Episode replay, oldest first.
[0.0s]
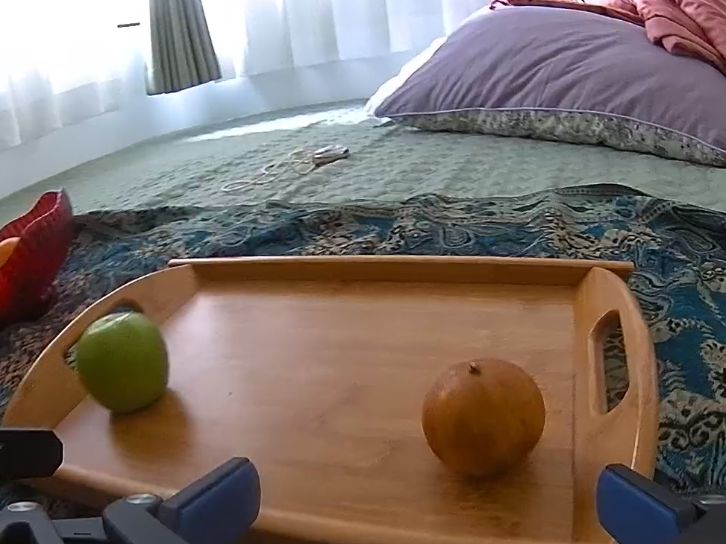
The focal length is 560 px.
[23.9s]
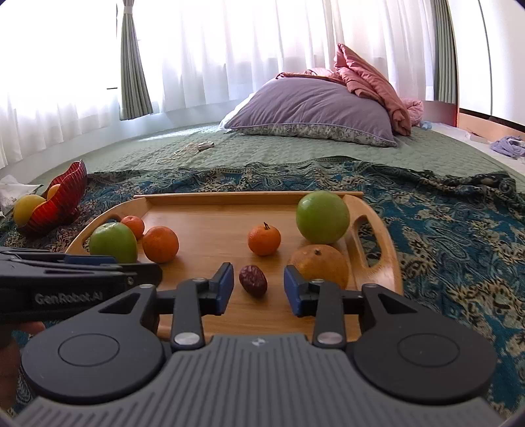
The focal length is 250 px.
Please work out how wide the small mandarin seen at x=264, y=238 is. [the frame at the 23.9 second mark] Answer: ~3.3 centimetres
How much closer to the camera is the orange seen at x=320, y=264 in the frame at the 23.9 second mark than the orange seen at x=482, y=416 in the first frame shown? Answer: 4.3 centimetres
